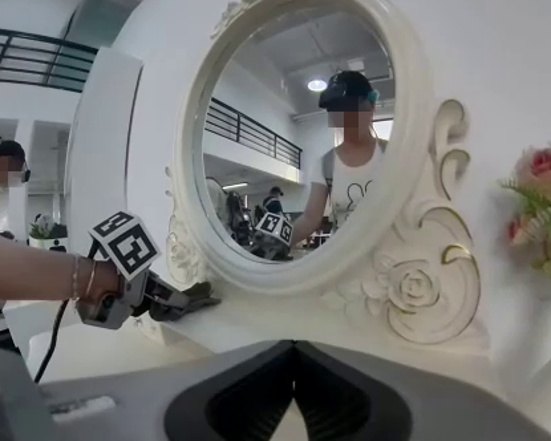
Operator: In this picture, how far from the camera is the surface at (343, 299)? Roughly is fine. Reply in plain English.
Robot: The distance from the camera to the surface at (343, 299) is 26 centimetres.
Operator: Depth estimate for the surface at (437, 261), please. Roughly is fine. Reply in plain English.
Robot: The surface at (437, 261) lies at roughly 19 centimetres from the camera.
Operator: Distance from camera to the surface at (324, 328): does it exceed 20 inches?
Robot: No.
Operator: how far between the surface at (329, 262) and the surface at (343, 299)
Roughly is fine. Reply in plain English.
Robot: Measured in 3D, the distance from the surface at (329, 262) to the surface at (343, 299) is 6 centimetres.
